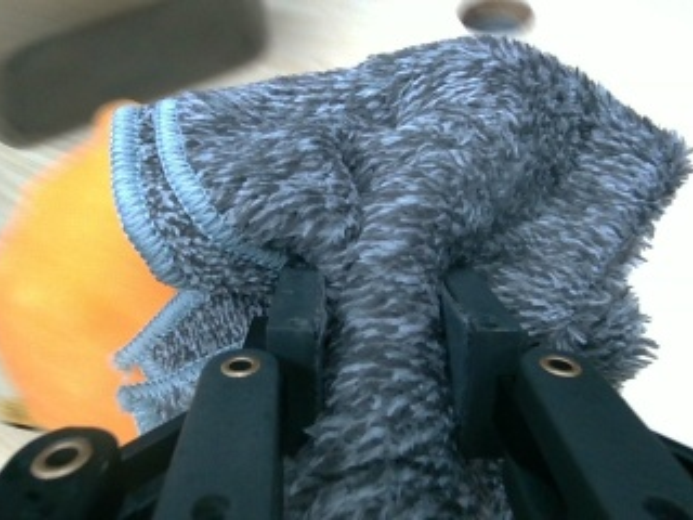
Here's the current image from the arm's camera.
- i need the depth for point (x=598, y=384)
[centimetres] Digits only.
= 6.6
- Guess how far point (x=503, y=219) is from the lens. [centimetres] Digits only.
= 10.3
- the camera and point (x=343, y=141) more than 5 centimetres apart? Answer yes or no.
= yes
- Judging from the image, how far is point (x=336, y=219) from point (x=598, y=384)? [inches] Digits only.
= 2.0
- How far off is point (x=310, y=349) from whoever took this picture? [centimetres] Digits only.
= 7.2
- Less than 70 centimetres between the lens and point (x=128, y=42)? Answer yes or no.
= yes
